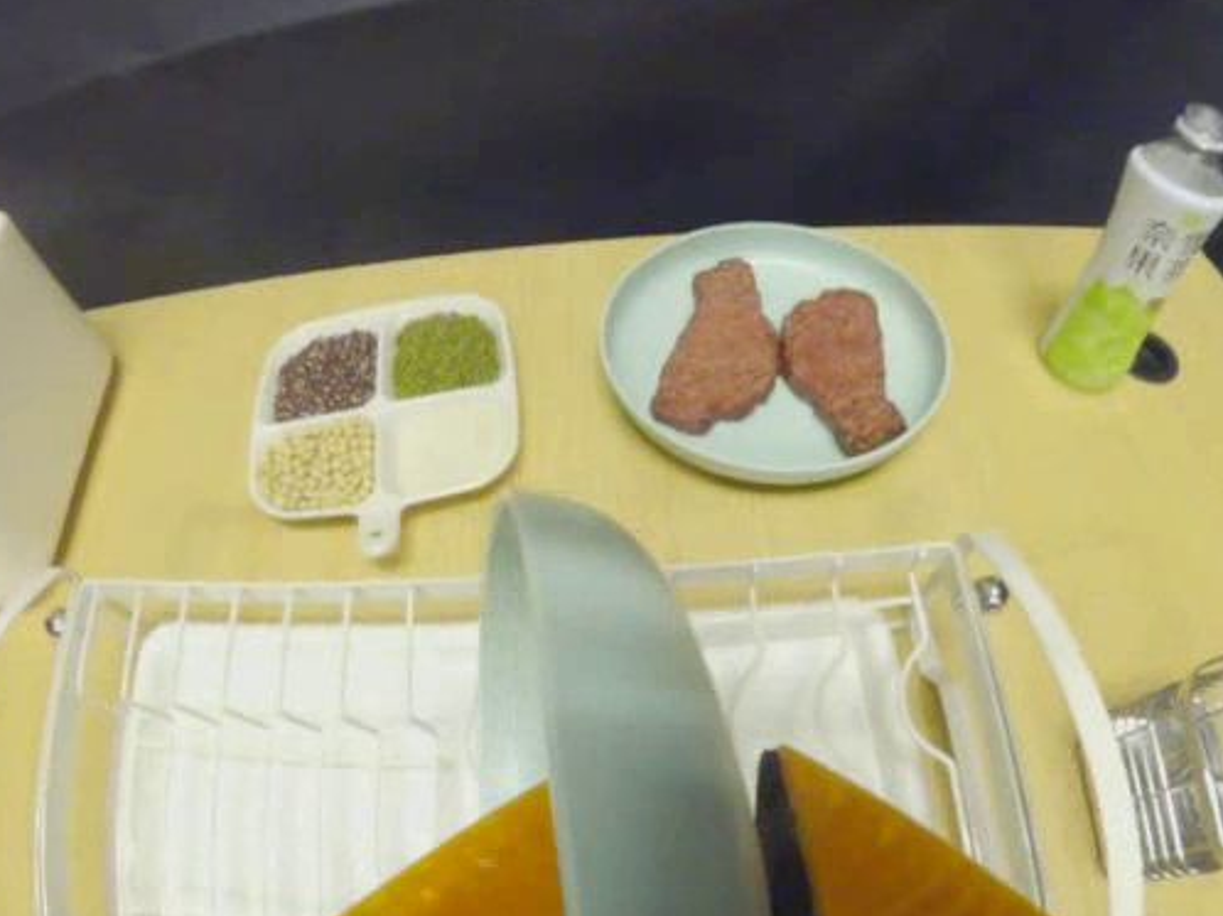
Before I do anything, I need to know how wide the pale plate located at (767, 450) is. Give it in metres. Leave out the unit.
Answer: 0.209
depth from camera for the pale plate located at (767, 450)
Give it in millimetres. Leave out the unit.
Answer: 433
